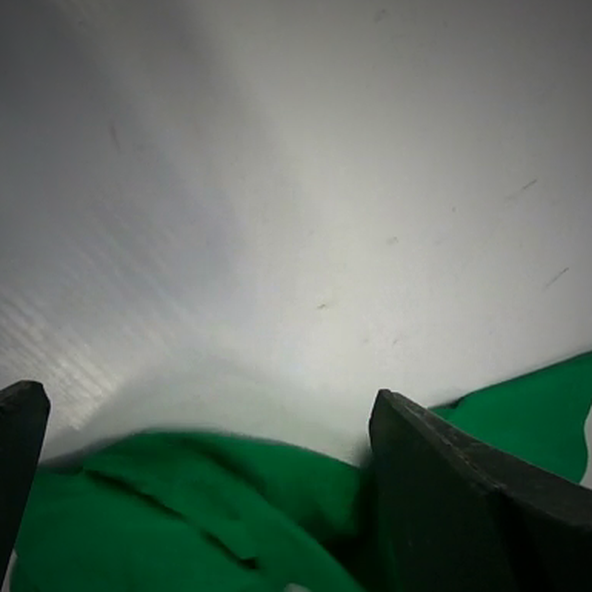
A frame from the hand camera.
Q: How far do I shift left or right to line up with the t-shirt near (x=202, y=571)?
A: Left 0.9 centimeters
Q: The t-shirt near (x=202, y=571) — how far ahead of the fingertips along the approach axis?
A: 1.8 centimeters
